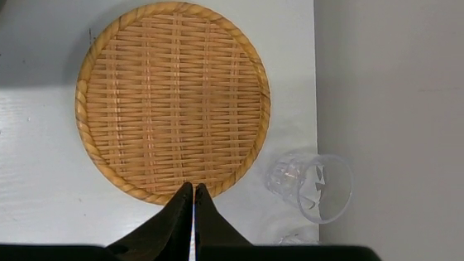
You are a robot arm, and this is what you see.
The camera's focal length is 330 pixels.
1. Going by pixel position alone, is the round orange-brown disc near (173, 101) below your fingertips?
no
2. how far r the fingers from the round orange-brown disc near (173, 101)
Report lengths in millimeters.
approximately 156 mm
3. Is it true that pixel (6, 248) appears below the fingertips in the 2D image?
yes
